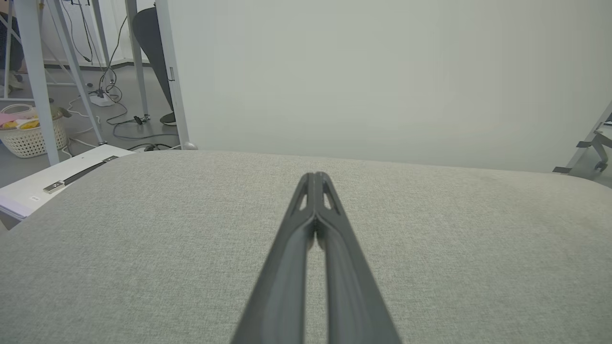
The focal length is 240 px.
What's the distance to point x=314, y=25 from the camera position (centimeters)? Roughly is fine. 47 centimeters
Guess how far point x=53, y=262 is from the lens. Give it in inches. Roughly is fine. 8 inches
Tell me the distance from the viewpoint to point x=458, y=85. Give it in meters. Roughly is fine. 0.52 meters
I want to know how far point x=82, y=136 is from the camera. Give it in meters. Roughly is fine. 1.13 meters
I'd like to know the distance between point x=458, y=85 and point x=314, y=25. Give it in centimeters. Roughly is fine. 35 centimeters
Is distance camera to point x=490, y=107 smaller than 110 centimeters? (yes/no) yes
